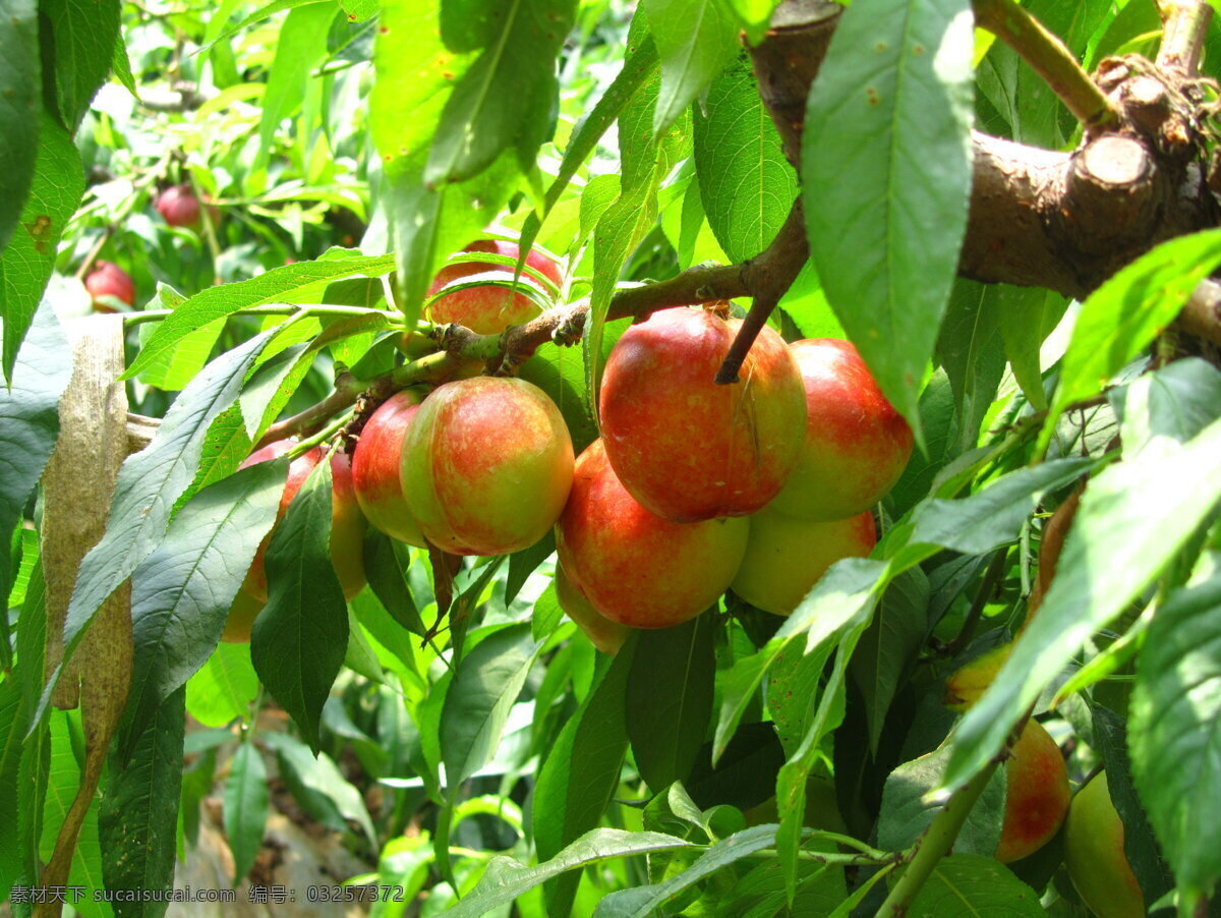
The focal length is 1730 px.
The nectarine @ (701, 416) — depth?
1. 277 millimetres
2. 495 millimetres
2. 495 millimetres
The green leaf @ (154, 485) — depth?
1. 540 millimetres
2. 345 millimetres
1. 540 millimetres
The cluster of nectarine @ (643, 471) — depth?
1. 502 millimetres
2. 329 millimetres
1. 502 millimetres
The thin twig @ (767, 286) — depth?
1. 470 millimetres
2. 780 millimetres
1. 470 millimetres
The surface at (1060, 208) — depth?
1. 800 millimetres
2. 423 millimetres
2. 423 millimetres
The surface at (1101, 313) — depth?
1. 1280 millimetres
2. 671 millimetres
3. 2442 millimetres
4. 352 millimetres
4. 352 millimetres
